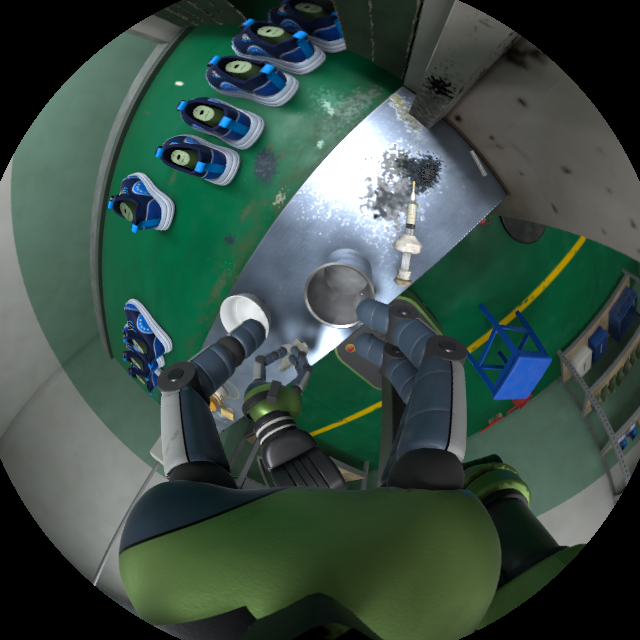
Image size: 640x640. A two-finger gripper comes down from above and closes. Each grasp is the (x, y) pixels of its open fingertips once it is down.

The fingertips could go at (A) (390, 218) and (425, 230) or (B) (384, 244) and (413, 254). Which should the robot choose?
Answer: A

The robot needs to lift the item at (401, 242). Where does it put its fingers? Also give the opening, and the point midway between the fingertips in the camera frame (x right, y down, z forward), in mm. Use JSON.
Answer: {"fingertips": [[385, 229], [429, 249]], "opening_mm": 68, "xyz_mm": [120, -110, 255]}

